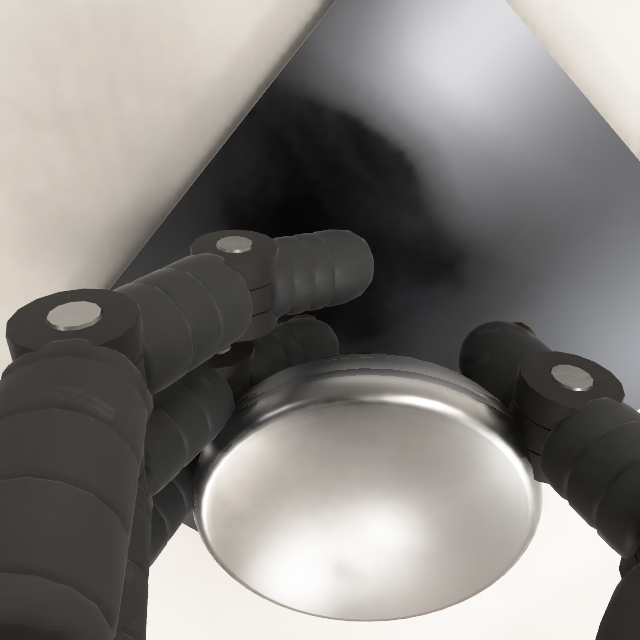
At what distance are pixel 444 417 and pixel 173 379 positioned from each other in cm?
4.9

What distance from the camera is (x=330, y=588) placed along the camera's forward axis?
0.131 m

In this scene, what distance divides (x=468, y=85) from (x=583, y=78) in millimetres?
30

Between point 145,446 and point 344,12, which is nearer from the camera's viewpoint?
point 145,446

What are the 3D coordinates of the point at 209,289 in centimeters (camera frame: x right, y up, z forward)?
(-1.8, 0.5, 9.2)

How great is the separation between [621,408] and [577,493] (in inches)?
0.68

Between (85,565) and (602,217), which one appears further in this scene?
(602,217)

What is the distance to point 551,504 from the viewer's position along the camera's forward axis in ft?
0.673

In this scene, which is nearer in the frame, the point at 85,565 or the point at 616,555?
the point at 85,565

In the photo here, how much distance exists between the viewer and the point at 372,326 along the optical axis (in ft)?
0.512

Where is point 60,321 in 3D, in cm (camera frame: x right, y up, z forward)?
(-3.5, 0.0, 7.6)

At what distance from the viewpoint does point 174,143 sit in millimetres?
141

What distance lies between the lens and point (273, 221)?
0.141 meters

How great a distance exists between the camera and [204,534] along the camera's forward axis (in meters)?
0.123

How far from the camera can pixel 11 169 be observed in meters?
0.146

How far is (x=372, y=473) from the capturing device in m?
0.112

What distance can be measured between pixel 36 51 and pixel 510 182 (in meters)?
0.116

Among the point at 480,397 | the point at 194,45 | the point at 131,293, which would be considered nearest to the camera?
the point at 131,293

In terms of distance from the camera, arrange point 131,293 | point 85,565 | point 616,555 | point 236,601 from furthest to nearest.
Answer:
point 236,601 → point 616,555 → point 131,293 → point 85,565

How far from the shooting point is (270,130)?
129 millimetres

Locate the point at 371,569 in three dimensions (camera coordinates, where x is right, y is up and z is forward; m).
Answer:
(0.012, -0.057, 0.127)

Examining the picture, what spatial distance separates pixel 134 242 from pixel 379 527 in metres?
0.099

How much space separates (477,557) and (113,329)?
94mm
